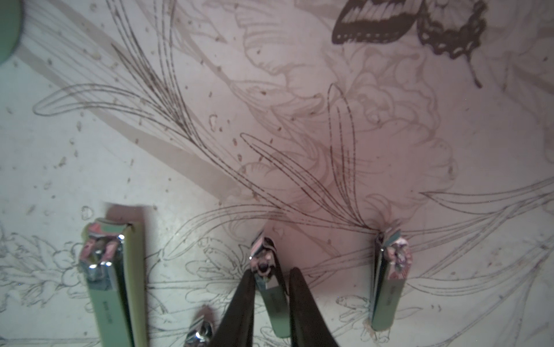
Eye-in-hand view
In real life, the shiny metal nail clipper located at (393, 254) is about 5 centimetres long.
